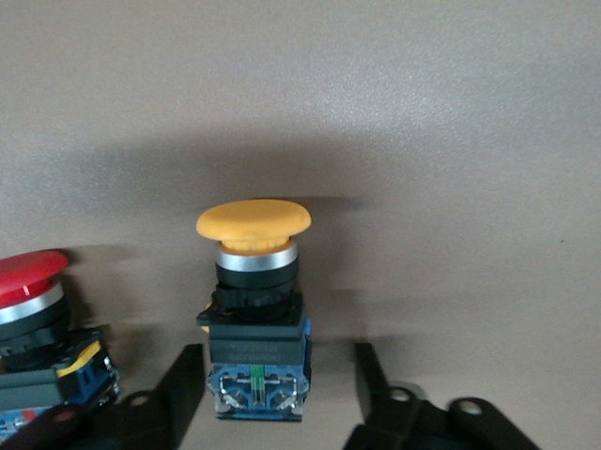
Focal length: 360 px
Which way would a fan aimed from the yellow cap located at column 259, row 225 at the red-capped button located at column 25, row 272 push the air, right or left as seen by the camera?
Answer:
left
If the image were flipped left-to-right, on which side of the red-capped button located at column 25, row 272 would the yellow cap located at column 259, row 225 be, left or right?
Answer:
left
